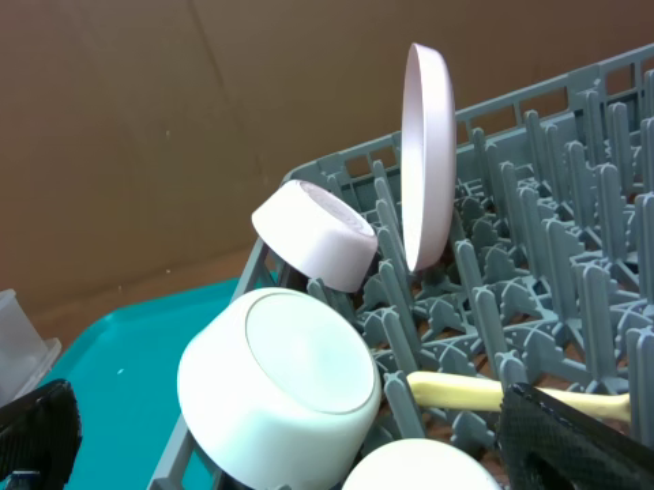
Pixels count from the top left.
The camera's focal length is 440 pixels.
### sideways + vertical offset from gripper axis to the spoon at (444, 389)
Right 87 millimetres, down 106 millimetres.

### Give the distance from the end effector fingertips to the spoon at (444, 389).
182 millimetres.

